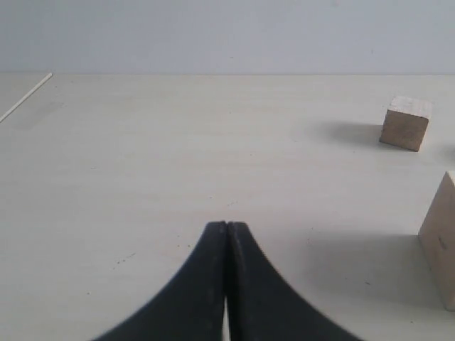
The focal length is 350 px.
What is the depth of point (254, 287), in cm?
7.8
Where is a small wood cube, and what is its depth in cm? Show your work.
Position in the image: (408, 114)
Opposite edges: (399, 146), (412, 99)
Size in pixels = √((412 - 399)² + (146 - 99)²) = 49 px
Actual size ≈ 6.4 cm
Distance = focal length × actual size / size in pixels = 350 × 6.4 / 49 = 45.7 cm
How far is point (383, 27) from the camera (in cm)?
61.1
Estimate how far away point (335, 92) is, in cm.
60.0
